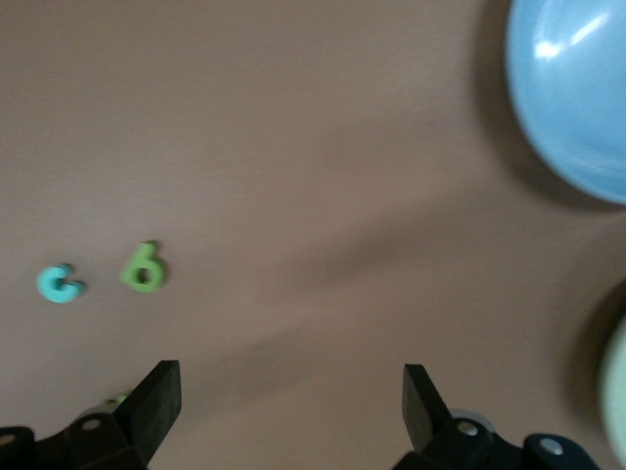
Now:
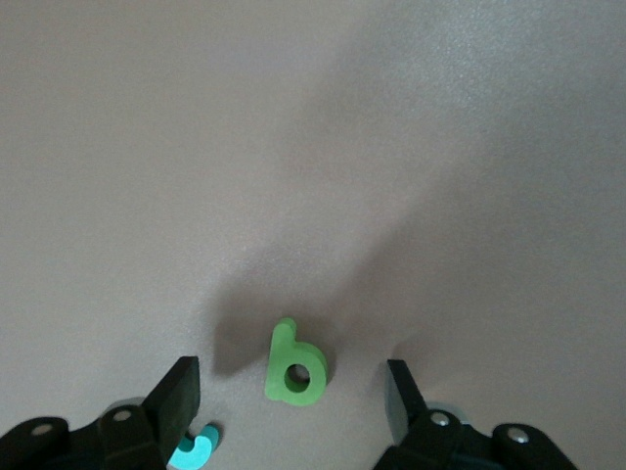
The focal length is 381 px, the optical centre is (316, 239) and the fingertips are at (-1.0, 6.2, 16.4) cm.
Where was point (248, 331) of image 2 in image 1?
[121, 238]
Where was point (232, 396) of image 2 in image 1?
[97, 270]
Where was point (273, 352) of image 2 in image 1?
[131, 258]
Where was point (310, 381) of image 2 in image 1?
[147, 280]
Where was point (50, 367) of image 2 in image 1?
out of view
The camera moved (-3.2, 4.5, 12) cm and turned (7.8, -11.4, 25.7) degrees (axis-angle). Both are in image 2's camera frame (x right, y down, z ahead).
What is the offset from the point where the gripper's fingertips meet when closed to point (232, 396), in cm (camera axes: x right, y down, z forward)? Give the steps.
Same point in image 1: (97, 270)
Lens distortion: small
Corrected for the turn = (97, 270) rotated by (-7.8, 11.4, -25.7) degrees = (224, 389)
Disparity in x = 224 − 232 = -8 px, too small to triangulate
Depth ≈ 16.6 cm
Right of the camera = (x − centre x) × depth / focal length = (232 − 316) × 16.6 / 381 = -3.7 cm
Down from the camera = (y − centre y) × depth / focal length = (396 − 239) × 16.6 / 381 = 6.8 cm
Offset = (right, down, depth) − fingertips = (-3.7, 6.8, 16.6) − (-1.0, 6.2, 16.4) = (-2.7, 0.6, 0.2) cm
Between the fingers? maybe
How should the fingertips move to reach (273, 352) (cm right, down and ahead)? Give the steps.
Same point in image 1: (131, 258)
Lens distortion: small
Corrected for the turn = (131, 258) rotated by (-7.8, 11.4, -25.7) degrees = (247, 366)
Disparity in x = 247 − 273 = -26 px
Pixels from centre = 247 − 316 = -69 px
Depth = (focal length × move right − pixels from centre × move ahead) / disparity = (381 × (-3.2) − (-69) × 12) / (-26) = (-1219.2 − (-828)) / (-26) = -391.2 / (-26) = 15.0 cm
Right of the camera = (x − centre x) × depth / focal length = (273 − 316) × 15.0 / 381 = -1.7 cm
Down from the camera = (y − centre y) × depth / focal length = (352 − 239) × 15.0 / 381 = 4.4 cm
Offset = (right, down, depth) − fingertips = (-1.7, 4.4, 15.0) − (-1.0, 6.2, 16.4) = (-0.7, -1.8, -1.4) cm
Between the fingers? no
